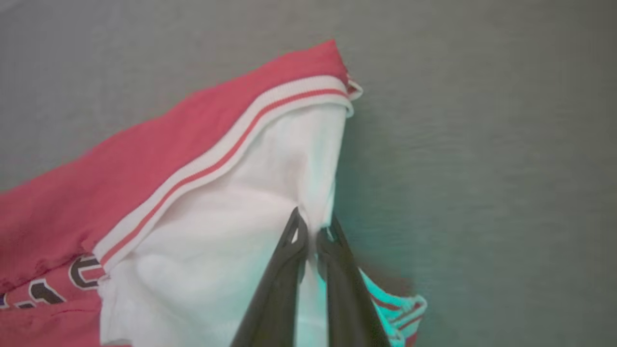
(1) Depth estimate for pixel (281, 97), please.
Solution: Roughly 11.5 cm from the viewpoint.
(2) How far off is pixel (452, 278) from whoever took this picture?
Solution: 13.2 cm, roughly.
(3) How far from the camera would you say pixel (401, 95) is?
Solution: Roughly 14.6 cm.
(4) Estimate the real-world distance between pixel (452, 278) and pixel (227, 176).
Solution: roughly 13.7 cm
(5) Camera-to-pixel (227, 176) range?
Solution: About 12.6 cm.
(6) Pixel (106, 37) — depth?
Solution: 18.5 cm or so.
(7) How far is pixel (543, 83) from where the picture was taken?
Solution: That's 13.8 cm.
